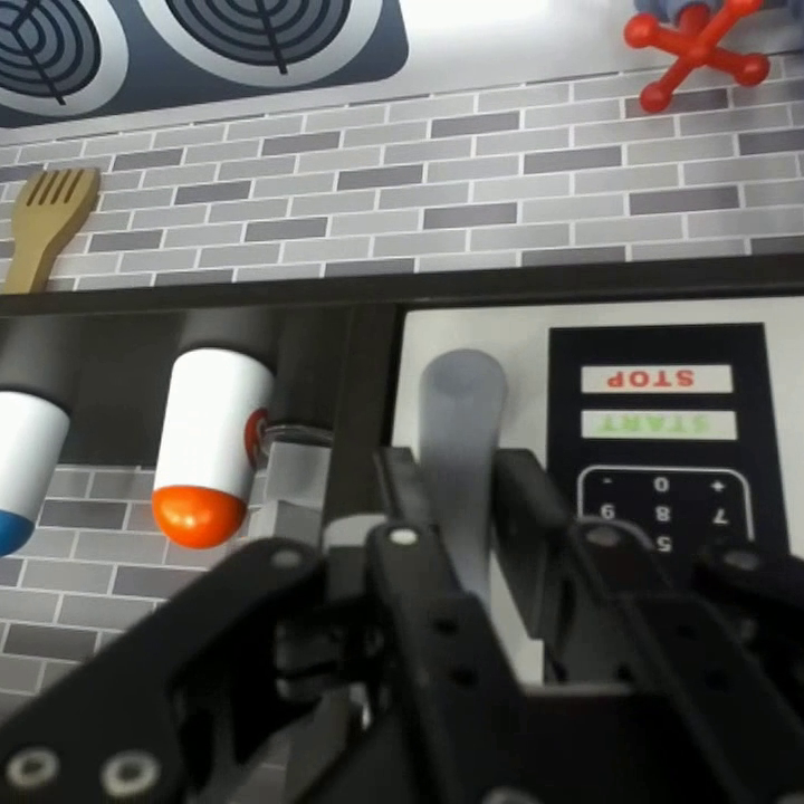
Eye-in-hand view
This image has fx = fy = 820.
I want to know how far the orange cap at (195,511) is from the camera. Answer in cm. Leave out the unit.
23
